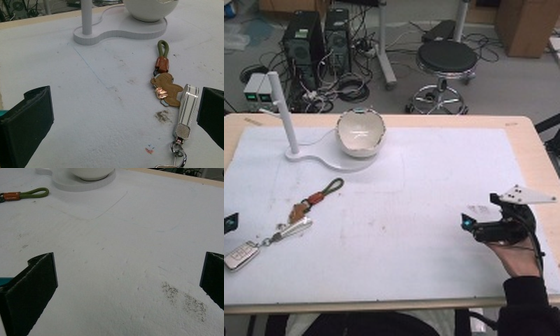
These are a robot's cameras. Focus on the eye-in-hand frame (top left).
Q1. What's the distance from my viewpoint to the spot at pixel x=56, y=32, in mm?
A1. 334 millimeters

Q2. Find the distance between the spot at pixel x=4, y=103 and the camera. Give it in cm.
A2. 19.9 centimeters

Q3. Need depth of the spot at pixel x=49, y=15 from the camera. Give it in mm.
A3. 436 millimeters

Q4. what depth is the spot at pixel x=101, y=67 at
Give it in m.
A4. 0.265 meters

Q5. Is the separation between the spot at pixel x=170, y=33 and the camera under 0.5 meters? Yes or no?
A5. yes

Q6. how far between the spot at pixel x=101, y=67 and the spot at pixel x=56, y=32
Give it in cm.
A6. 15.2 centimeters

